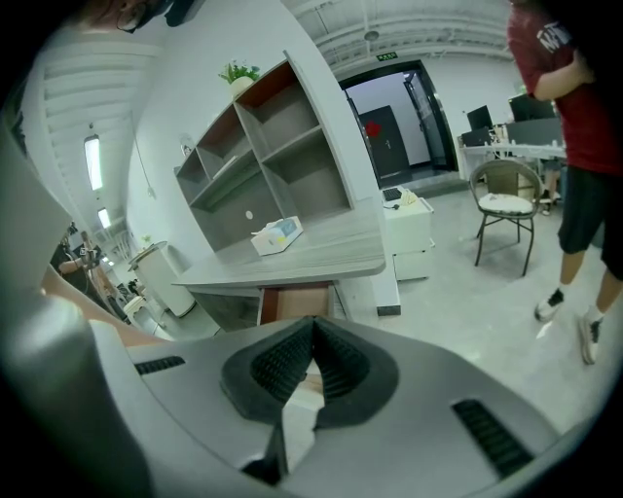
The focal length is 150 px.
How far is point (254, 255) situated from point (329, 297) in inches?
10.06

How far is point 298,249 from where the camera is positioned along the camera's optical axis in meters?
0.309

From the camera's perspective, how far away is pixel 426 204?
27.97 inches

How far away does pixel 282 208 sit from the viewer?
0.527 metres

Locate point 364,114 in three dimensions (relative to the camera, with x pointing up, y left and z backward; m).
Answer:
(3.132, -1.198, -2.660)

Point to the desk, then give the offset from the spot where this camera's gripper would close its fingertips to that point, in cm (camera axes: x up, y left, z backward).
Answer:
[311, 254], offset (4.0, -0.4, -15.7)

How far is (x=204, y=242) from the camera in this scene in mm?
1031

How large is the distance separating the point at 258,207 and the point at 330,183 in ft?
1.249

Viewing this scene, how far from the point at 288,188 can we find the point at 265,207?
173 mm

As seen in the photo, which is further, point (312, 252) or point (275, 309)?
point (275, 309)

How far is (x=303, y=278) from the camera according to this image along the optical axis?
0.208 metres

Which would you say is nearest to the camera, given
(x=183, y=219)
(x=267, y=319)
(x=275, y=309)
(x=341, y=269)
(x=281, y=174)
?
(x=341, y=269)

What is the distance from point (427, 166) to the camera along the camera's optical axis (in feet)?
8.725

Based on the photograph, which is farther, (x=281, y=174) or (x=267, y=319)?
(x=281, y=174)

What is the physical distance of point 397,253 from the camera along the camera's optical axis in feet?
2.656

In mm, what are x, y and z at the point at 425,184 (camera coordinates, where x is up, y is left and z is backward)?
(1096, -1958, -2087)

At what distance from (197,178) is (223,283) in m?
0.833

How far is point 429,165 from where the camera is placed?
2.633 m
